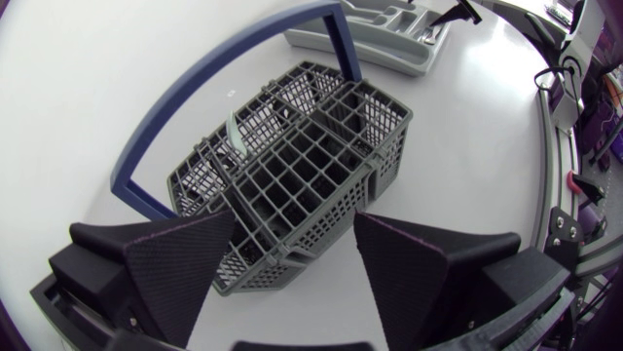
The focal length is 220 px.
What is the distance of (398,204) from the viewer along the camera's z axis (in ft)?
0.820

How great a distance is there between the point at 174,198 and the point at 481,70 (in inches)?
21.77

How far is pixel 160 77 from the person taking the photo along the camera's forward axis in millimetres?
538

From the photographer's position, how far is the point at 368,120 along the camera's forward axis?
181 millimetres

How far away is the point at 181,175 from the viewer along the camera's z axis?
0.210 m

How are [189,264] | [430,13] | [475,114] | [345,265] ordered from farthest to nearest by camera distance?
1. [430,13]
2. [475,114]
3. [345,265]
4. [189,264]

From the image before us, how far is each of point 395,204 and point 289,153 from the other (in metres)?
0.152

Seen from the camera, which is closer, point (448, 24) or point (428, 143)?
point (428, 143)

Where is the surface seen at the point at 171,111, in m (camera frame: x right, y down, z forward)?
(-0.076, -0.028, 0.111)

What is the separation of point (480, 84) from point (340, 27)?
0.340m

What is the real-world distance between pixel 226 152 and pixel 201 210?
0.061m

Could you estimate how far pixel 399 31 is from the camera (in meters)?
0.411

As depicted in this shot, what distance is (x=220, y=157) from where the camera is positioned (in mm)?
206

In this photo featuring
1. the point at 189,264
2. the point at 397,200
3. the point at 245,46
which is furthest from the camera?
the point at 397,200

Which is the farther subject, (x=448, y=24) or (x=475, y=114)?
(x=448, y=24)

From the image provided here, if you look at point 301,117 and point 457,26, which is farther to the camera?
point 457,26

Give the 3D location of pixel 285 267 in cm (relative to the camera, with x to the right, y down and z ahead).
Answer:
(-1.6, 10.5, 19.6)

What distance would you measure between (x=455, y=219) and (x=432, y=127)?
0.463 ft

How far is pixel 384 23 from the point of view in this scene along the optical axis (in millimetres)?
381

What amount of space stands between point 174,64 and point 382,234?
28.34 inches

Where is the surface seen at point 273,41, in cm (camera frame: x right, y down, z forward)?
(-8.1, -32.3, 54.4)

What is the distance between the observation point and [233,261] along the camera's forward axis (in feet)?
0.522

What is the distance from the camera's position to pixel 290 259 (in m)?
0.190
